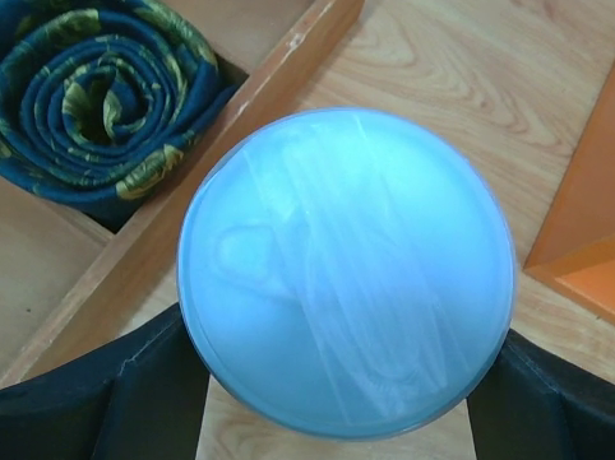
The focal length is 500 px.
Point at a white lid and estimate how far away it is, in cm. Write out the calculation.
Position in the image: (346, 259)
Edges: (177, 273), (514, 273)
Apparent span = 514 - 177 = 337 px
True span ≈ 7.3 cm
Distance from the camera = focal length · true span / apparent span = 500 · 7.3 / 337 = 10.8 cm
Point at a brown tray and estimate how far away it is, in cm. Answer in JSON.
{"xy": [35, 284], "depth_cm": 20.8}
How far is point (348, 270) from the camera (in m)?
0.106
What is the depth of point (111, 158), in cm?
19.2
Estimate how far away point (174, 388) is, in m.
0.107
